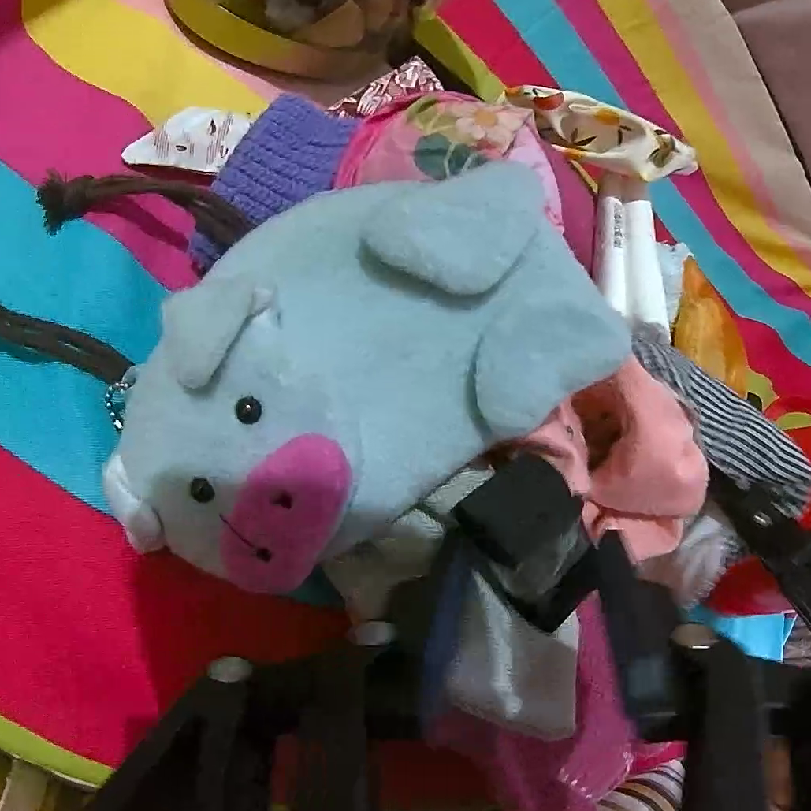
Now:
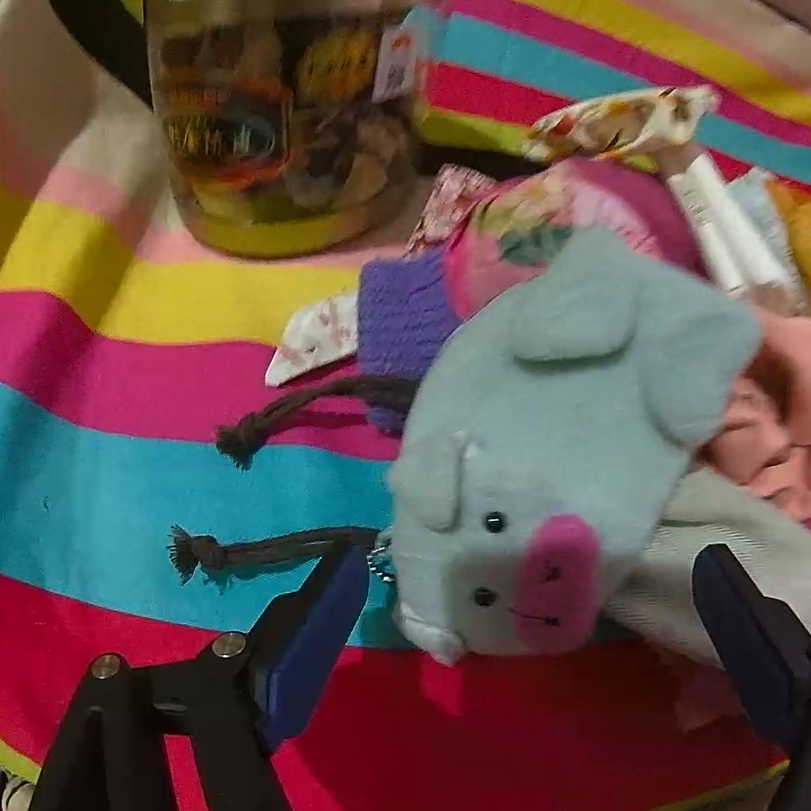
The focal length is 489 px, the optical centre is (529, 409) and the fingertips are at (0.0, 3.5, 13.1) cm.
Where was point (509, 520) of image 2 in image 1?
[265, 414]
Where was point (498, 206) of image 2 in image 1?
[444, 108]
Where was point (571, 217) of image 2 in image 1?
[502, 157]
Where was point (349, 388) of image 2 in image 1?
[188, 199]
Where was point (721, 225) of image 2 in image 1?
[633, 257]
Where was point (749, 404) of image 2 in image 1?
[567, 436]
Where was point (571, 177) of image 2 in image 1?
[526, 128]
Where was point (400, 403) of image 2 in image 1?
[226, 242]
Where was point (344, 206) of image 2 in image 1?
[304, 39]
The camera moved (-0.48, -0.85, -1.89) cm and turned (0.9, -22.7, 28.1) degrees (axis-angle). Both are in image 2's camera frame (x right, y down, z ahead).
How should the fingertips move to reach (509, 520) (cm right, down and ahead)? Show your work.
Same point in image 1: (265, 414)
Lens distortion: too large to triangulate
Depth by eye ≈ 11.4 cm
Right of the camera = (x − centre x) × depth / focal length = (509 − 529) × 11.4 / 489 = -0.5 cm
Down from the camera = (y − centre y) × depth / focal length = (520 − 409) × 11.4 / 489 = 2.6 cm
From the fingertips = (right, down, depth) − fingertips = (-0.5, 2.6, 11.4) − (0.0, 3.5, 13.1) = (-0.5, -0.9, -1.7) cm
Between the fingers? maybe
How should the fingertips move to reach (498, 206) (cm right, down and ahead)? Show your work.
Same point in image 1: (444, 108)
Lens distortion: too large to triangulate
Depth by eye ≈ 14.2 cm
Right of the camera ≈ -1.0 cm
Down from the camera ≈ -6.3 cm
From the fingertips = (right, down, depth) − fingertips = (-1.0, -6.3, 14.2) − (0.0, 3.5, 13.1) = (-1.0, -9.8, 1.1) cm
Between the fingers? no
